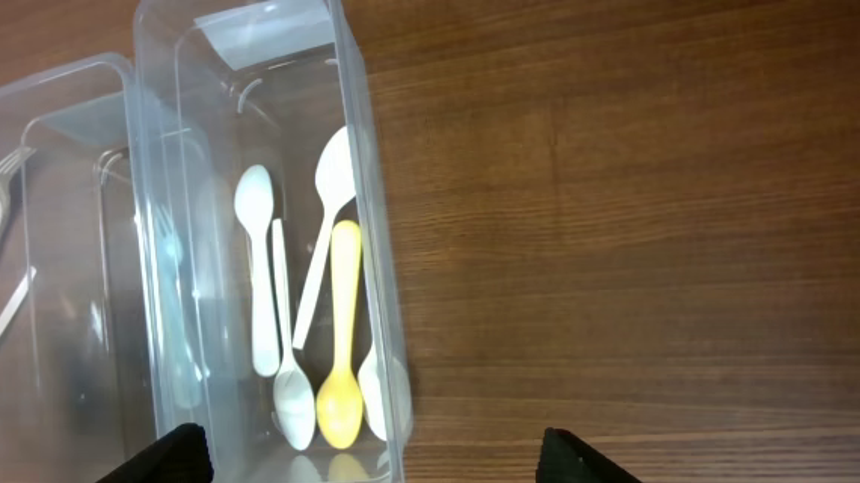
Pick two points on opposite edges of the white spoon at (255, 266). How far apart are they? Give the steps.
Actual size ≈ 15.8 cm
Endpoints: (252, 166), (260, 375)
Size in the image = √((260 − 252)² + (375 − 166)²) = 209 px
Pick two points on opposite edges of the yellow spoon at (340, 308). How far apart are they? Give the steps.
Actual size ≈ 15.9 cm
Endpoints: (340, 222), (340, 449)
Size in the image = 449 − 222 = 227 px
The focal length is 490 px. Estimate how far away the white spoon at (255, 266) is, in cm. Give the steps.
Distance = focal length × actual size ÷ size in the image = 490 × 15.8 ÷ 209 = 37.0 cm
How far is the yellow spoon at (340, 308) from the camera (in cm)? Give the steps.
Distance = focal length × actual size ÷ size in the image = 490 × 15.9 ÷ 227 = 34.3 cm
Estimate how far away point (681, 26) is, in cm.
32.0
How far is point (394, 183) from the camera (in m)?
0.358
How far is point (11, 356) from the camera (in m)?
0.432
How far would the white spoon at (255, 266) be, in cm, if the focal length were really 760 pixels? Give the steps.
Distance = focal length × actual size ÷ size in the image = 760 × 15.8 ÷ 209 = 57.5 cm
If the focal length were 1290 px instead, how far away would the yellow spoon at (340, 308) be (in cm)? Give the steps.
Distance = focal length × actual size ÷ size in the image = 1290 × 15.9 ÷ 227 = 90.4 cm
